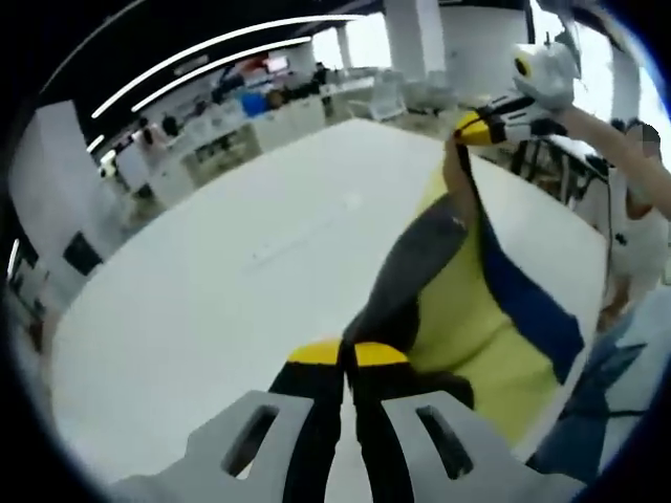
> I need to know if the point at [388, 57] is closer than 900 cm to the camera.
yes
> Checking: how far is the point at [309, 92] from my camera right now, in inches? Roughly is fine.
80 in
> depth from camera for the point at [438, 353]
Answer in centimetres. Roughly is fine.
25 cm
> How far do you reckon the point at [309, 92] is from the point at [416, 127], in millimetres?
1660 mm
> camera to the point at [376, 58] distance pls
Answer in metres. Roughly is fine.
4.07 m
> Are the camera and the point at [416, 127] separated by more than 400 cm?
no
